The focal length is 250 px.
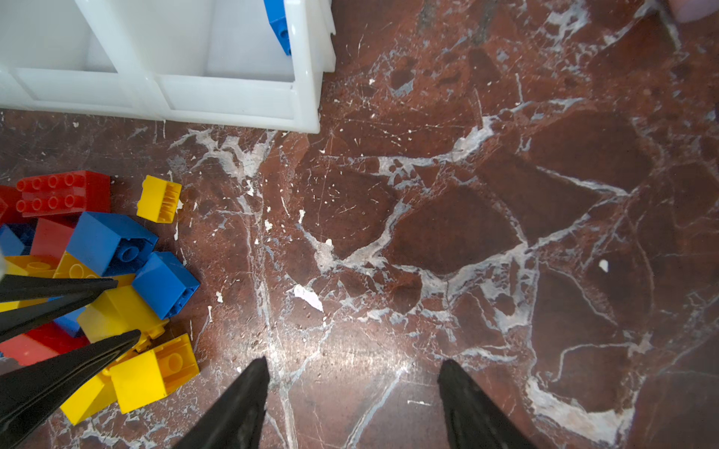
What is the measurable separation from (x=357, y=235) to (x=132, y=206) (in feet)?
0.651

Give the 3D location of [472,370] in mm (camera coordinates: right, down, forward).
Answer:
(84, 94, 175)

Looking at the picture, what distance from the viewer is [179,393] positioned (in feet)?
0.678

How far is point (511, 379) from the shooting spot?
17.1 cm

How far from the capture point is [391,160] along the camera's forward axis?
189 millimetres

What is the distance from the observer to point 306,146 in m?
0.198

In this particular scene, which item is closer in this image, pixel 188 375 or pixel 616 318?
pixel 616 318

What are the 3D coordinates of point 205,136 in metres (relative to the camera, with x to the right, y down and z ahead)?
(-0.122, -0.070, 0.212)

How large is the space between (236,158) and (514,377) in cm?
25.5

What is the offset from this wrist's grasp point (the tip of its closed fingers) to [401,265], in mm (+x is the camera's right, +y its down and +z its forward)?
(38, -23, 90)

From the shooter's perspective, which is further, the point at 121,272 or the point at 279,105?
the point at 121,272

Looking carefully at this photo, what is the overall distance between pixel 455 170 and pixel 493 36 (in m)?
0.094

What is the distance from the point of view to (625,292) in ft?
0.537

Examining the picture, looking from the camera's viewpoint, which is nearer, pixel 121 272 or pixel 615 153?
pixel 615 153

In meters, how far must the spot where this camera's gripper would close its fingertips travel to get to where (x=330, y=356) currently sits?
0.105

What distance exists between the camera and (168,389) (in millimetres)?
177

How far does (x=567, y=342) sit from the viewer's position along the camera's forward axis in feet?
0.549

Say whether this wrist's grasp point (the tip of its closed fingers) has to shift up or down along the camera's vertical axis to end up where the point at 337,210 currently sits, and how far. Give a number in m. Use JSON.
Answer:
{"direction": "up", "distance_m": 0.061}

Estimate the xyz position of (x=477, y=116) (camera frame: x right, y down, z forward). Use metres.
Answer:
(0.091, -0.073, 0.181)

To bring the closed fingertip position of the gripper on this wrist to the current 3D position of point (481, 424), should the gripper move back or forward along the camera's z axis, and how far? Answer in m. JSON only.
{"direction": "back", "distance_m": 0.031}

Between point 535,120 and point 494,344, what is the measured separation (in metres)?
0.148

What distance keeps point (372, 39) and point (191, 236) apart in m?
0.207

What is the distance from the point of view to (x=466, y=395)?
0.072m

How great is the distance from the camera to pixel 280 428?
193 mm

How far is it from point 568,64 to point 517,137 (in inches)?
2.22
